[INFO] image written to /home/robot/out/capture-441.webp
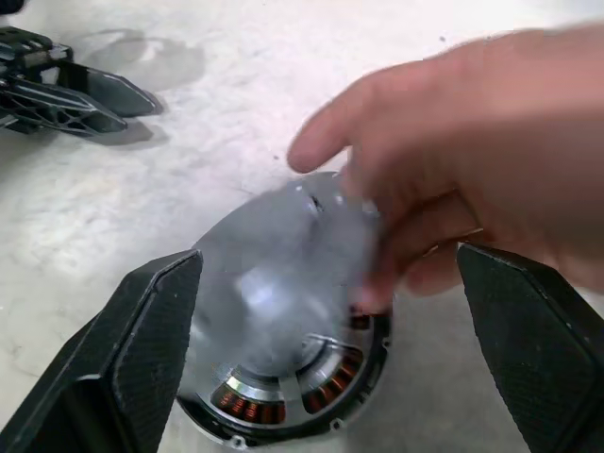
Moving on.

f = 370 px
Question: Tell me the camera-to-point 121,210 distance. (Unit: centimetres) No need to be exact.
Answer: 23

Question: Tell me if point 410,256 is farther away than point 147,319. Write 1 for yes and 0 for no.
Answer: 1

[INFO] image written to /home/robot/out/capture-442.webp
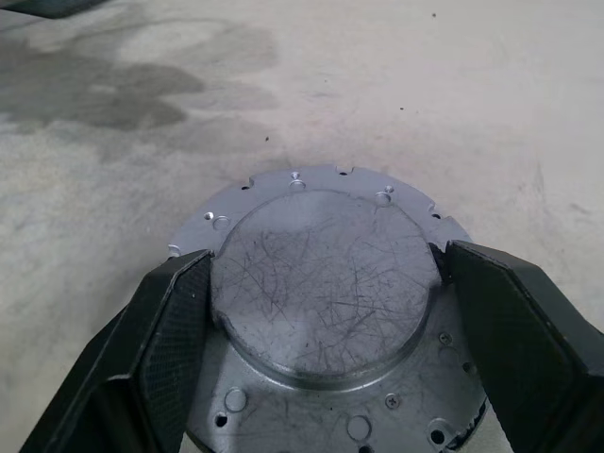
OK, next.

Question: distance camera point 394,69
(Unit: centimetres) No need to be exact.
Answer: 21

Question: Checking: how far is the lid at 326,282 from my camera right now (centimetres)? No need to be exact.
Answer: 9

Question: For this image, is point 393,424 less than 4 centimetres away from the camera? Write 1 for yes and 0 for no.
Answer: 0

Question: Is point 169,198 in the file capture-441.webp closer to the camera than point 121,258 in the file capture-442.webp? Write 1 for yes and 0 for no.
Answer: 0

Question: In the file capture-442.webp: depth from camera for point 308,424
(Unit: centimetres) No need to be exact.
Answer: 8

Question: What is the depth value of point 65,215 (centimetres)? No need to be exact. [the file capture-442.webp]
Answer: 17

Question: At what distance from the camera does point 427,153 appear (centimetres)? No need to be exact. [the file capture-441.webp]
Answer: 10

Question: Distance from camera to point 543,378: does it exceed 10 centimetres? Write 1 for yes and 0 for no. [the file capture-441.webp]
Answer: 0

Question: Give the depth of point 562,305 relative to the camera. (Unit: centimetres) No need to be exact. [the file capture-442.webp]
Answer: 6

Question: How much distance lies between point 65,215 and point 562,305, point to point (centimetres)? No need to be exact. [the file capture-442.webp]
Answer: 18

